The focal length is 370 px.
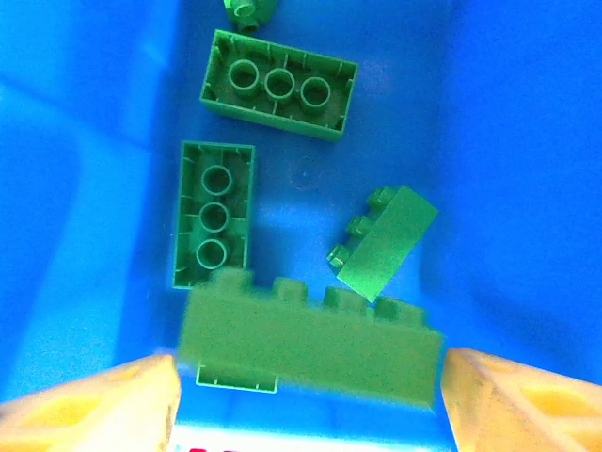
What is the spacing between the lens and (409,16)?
17.9 cm

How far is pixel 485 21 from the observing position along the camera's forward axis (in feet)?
0.485

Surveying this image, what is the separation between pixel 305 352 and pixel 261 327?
11 millimetres

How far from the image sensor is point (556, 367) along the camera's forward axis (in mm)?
96

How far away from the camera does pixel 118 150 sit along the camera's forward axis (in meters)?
0.119

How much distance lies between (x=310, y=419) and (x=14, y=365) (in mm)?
98

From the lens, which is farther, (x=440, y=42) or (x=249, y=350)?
(x=440, y=42)

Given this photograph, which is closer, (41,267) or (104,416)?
(104,416)

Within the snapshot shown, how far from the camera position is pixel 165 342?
17.1cm

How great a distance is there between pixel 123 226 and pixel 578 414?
0.431ft

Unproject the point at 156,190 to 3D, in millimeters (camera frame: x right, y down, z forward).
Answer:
(-61, -15, 151)

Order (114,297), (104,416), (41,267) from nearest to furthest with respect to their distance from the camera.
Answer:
(104,416) → (41,267) → (114,297)

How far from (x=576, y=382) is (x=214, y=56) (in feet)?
0.532

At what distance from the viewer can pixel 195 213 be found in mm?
161

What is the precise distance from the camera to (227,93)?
16.3 centimetres

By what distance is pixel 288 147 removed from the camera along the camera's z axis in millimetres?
180

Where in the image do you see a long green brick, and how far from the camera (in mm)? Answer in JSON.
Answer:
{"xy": [310, 344], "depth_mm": 78}

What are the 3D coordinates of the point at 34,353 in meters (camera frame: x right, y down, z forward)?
(-0.065, 0.030, 0.087)
